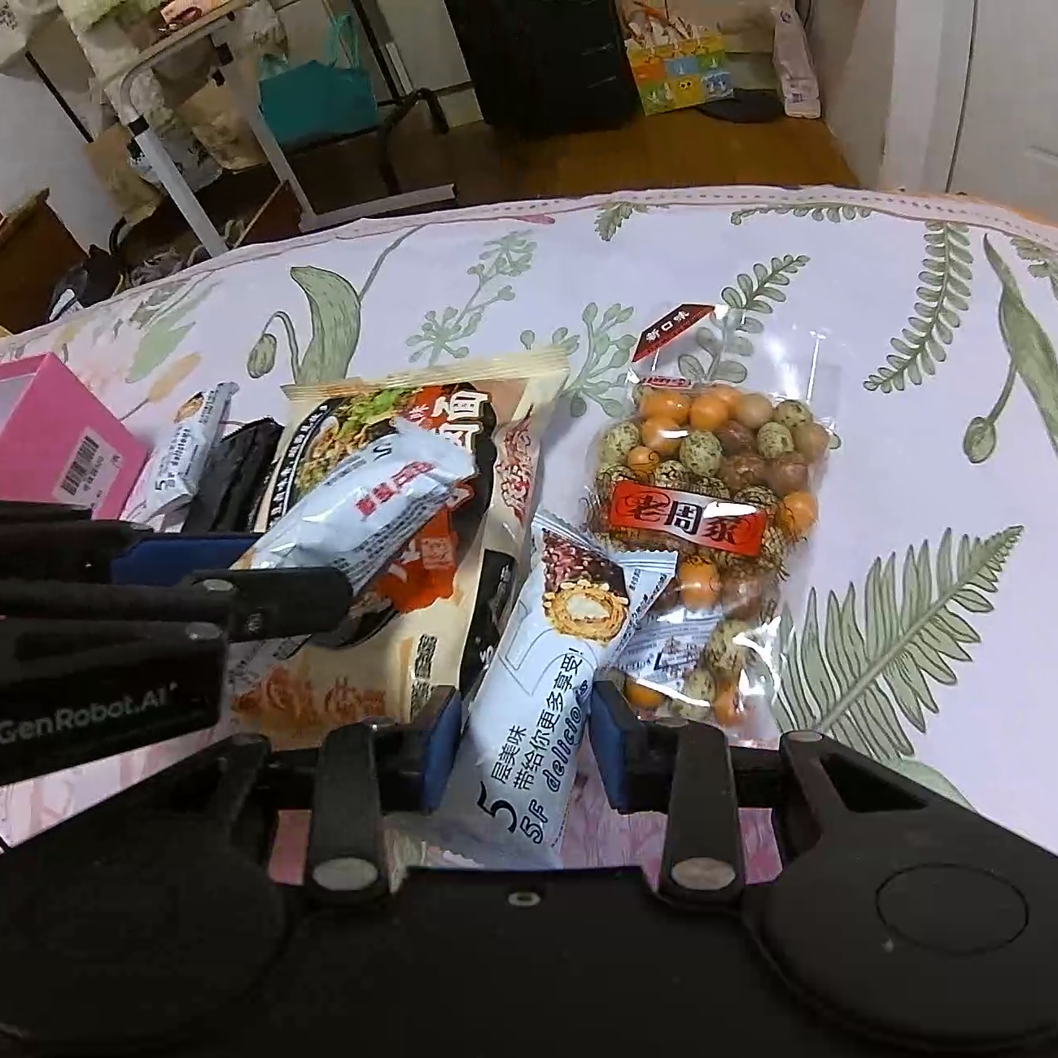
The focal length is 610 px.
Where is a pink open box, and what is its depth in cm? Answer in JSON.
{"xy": [14, 440], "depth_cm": 25.1}
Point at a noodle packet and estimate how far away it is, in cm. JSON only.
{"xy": [400, 440], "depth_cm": 17.8}
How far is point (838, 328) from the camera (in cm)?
25.9
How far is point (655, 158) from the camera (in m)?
1.117
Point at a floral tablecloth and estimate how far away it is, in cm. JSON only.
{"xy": [978, 456], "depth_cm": 21.1}
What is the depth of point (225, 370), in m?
0.369
